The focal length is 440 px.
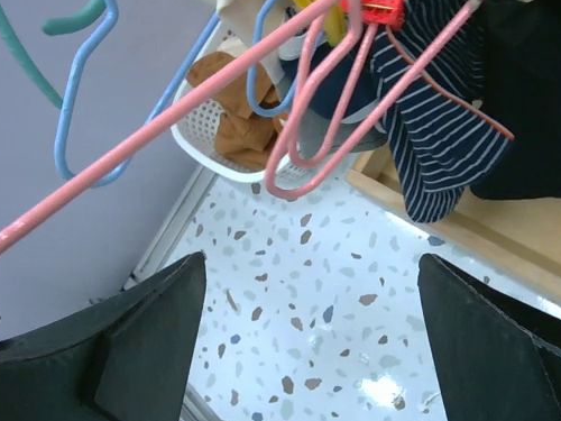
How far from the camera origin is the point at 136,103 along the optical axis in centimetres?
62.9

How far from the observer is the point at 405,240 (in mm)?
506

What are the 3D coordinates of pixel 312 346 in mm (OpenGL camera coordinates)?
(39, -164, -532)

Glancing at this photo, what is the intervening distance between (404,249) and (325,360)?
16.1 cm

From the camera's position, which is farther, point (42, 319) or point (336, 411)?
point (42, 319)

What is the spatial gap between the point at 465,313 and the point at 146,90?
23.94 inches

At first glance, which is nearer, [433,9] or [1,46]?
[433,9]

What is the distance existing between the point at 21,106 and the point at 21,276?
0.807 feet

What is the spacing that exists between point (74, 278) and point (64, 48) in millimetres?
346

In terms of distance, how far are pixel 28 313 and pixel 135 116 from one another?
1.096ft

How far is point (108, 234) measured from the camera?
2.310ft

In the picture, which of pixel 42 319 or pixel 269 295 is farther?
pixel 42 319

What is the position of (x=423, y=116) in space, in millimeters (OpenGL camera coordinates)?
(76, 50, -228)

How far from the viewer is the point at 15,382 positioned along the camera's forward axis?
0.058 metres

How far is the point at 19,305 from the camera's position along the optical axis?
0.662m

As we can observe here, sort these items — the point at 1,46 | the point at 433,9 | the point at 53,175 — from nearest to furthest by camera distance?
the point at 433,9
the point at 1,46
the point at 53,175

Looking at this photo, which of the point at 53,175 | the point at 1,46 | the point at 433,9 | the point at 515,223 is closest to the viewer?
the point at 433,9

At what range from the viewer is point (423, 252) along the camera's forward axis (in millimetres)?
491

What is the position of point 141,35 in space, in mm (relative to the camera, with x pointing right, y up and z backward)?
(-179, 228, -587)

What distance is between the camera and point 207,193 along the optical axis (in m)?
0.683

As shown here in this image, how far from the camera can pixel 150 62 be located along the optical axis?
61.4cm

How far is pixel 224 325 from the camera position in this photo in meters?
0.604

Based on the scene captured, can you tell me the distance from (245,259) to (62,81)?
316 millimetres
